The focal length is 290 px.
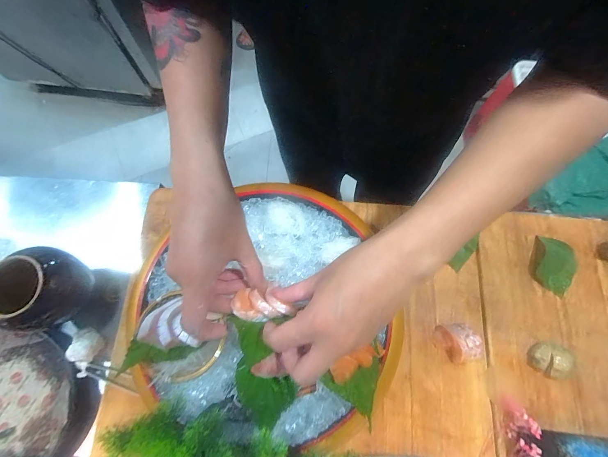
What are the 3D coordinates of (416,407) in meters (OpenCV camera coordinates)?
(0.143, 0.227, 0.368)

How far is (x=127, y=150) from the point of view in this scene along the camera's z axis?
1408 mm

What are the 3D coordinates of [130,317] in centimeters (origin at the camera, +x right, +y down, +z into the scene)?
(-20.2, 10.3, 33.8)

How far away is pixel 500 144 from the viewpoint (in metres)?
0.25

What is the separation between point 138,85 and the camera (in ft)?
4.27

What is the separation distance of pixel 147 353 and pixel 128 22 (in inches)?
49.96

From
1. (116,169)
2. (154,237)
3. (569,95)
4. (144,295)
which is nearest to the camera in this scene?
(569,95)

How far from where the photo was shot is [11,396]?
15.44 inches

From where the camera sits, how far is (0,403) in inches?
15.32

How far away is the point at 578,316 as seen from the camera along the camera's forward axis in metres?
0.41

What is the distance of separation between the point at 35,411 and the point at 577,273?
2.561 feet

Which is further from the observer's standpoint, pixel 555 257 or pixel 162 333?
pixel 555 257

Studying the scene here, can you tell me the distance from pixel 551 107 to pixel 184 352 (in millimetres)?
385

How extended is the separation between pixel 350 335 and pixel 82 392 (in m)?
0.40

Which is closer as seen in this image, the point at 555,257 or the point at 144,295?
the point at 144,295

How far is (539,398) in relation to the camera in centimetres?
37.1

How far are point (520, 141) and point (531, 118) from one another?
0.071ft

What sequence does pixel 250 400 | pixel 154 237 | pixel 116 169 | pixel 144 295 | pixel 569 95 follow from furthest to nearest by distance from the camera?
pixel 116 169 → pixel 154 237 → pixel 144 295 → pixel 250 400 → pixel 569 95

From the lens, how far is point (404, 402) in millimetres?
370

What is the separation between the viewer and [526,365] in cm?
38.0

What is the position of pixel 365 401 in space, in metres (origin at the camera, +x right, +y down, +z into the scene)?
(0.058, 0.162, 0.272)

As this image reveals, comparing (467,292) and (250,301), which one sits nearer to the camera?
(250,301)

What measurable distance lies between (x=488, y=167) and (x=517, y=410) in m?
0.32
